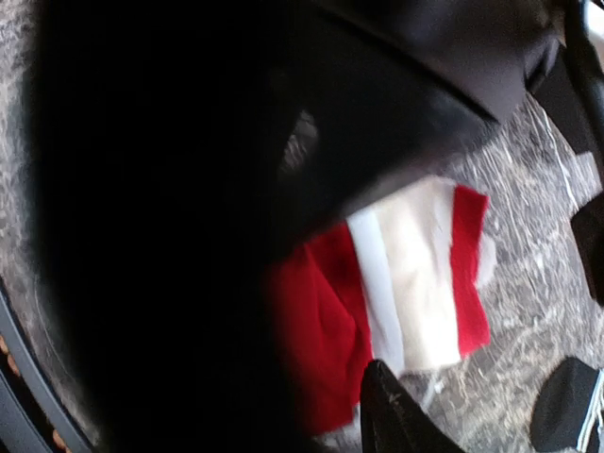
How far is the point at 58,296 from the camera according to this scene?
0.296ft

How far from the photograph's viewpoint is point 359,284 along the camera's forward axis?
0.111 m

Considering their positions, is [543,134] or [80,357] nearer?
[80,357]

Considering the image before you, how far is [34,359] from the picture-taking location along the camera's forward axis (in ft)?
0.274

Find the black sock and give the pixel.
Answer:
(569, 408)

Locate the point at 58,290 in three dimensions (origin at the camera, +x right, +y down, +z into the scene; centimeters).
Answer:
(-8.2, 2.2, 9.1)

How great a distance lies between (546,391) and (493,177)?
0.155m

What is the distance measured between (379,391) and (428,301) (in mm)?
52

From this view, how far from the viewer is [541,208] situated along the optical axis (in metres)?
0.173

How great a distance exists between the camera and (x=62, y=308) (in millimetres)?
90

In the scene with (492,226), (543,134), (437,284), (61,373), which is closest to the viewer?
(61,373)

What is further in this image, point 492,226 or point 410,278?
point 492,226

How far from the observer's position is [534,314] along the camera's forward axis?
6.25 inches

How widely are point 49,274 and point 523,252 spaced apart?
0.234 metres

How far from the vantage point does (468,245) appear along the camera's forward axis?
12.2cm

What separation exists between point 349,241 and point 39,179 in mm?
116

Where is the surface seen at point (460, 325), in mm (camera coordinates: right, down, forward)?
(69, 41, 119)

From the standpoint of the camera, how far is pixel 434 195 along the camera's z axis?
12.2 cm
